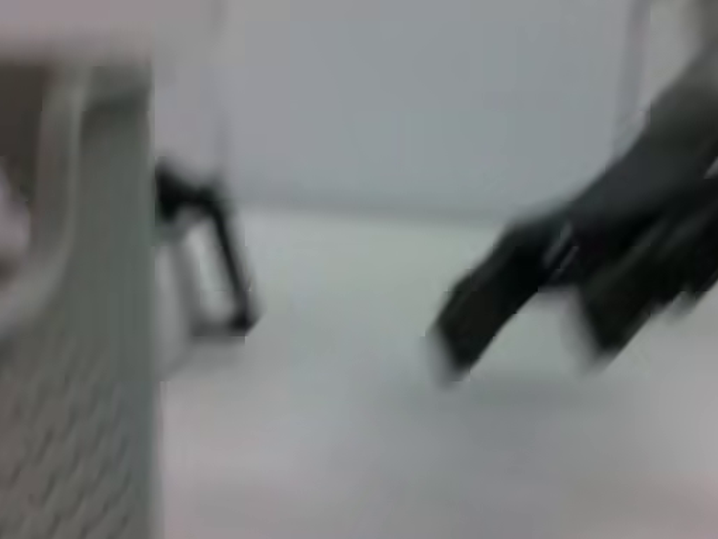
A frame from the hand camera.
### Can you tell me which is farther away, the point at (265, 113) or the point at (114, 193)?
the point at (265, 113)

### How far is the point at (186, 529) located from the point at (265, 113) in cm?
~58.9 centimetres

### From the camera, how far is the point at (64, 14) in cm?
~59.1 centimetres

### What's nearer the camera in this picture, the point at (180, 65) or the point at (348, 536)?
the point at (348, 536)

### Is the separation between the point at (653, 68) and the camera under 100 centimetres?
yes

